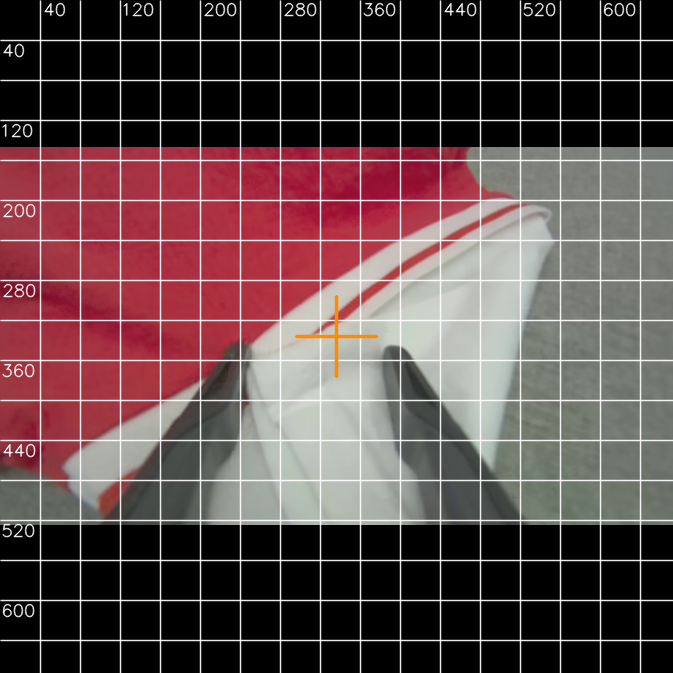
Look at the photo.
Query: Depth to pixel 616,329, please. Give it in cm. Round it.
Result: 11cm
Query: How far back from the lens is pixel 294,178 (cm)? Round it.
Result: 13cm
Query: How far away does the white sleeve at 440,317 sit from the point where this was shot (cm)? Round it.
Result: 11cm
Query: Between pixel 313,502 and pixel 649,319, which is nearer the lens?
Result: Pixel 313,502
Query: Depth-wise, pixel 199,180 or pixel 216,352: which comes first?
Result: Pixel 216,352
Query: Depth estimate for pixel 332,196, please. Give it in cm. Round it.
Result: 13cm
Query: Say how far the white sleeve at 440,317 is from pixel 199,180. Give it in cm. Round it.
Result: 9cm
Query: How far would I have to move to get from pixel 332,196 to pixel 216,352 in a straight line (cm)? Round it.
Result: 7cm
